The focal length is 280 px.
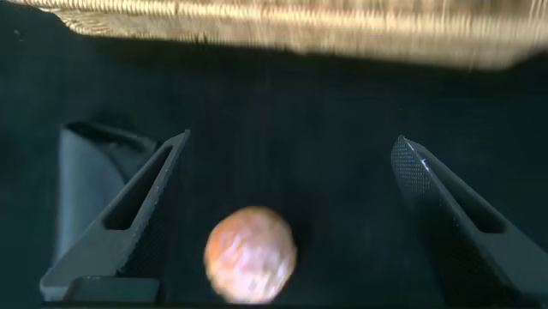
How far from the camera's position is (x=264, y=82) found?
236 millimetres

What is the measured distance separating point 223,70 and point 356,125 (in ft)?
0.402

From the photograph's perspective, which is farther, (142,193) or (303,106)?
(303,106)

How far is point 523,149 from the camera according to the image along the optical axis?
22.1 centimetres

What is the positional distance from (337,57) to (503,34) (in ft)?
0.349

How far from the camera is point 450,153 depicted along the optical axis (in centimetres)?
22.8

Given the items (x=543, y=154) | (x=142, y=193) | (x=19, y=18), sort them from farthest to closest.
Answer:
(x=19, y=18), (x=543, y=154), (x=142, y=193)

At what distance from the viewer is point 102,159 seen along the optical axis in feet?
0.742

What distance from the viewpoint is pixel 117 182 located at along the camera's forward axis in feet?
0.752

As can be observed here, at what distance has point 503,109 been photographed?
8.68 inches

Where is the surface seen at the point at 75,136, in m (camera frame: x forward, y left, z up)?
(0.223, 0.158, 0.016)

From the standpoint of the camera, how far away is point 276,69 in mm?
235

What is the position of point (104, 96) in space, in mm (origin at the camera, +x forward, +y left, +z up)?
(248, 149, 54)

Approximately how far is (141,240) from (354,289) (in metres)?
0.222

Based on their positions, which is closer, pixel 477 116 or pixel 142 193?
pixel 142 193

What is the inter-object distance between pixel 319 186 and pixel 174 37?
175 millimetres

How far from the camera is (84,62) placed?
0.804ft

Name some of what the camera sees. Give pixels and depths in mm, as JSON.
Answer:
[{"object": "bun", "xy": [250, 256], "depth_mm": 208}]
